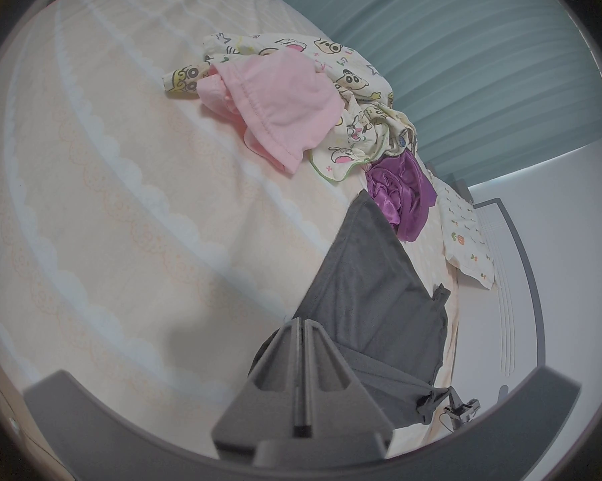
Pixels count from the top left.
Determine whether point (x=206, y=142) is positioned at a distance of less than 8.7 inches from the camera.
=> yes
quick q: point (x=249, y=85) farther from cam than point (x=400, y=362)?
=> no
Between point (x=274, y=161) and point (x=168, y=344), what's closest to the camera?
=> point (x=168, y=344)
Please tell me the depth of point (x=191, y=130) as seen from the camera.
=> 4.4 inches
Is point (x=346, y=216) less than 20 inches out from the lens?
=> yes
